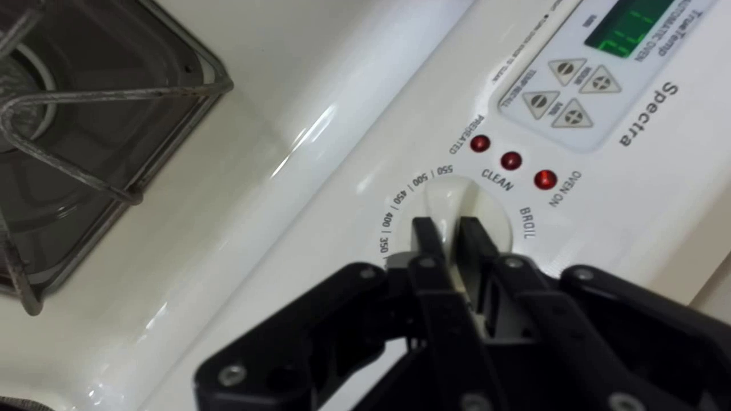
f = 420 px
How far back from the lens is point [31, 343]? About 12.7 inches
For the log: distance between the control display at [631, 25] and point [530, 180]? About 3.6 inches
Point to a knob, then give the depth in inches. [451, 196], 7.6 inches
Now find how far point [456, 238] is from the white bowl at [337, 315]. I can't answer that: there isn't a white bowl in the photo.
